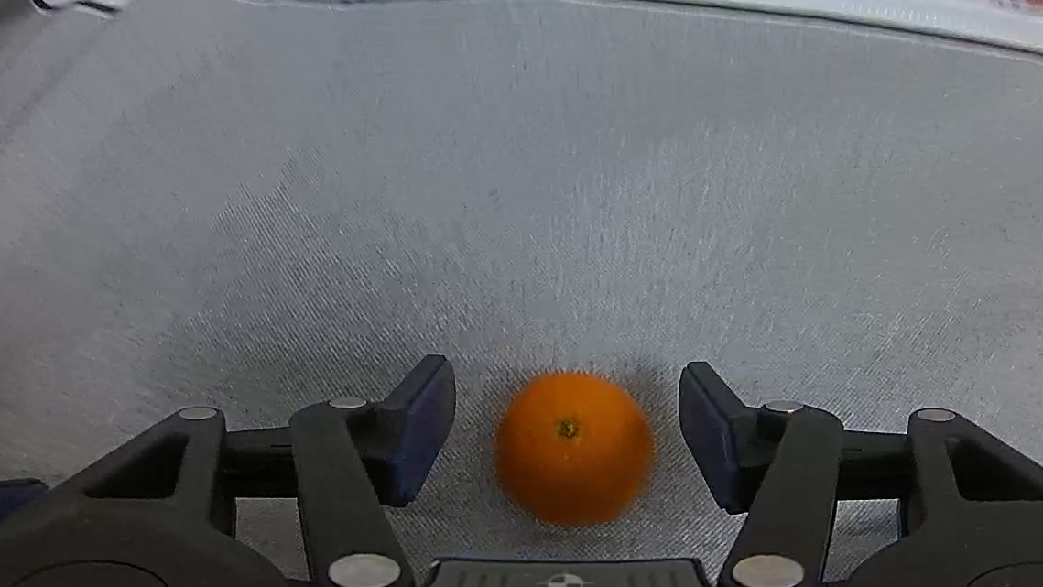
[request] Edge to edge, how wide is the orange? Tell me briefly.
[reply] Measured across, the orange comes to 0.038 metres.
